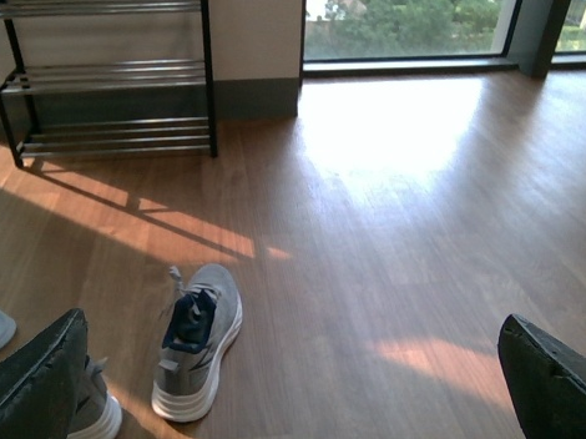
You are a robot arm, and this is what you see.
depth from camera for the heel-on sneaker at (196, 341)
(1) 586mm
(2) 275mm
(1)
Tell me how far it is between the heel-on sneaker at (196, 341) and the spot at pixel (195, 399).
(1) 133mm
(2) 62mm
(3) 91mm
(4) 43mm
(3)
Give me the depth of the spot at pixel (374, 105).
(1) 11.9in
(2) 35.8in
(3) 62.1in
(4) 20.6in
(3)
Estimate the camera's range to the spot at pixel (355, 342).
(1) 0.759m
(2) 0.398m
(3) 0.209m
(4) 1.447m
(1)
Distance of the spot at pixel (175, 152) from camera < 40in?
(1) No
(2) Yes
(1)
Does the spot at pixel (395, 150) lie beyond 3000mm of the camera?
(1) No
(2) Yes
(1)
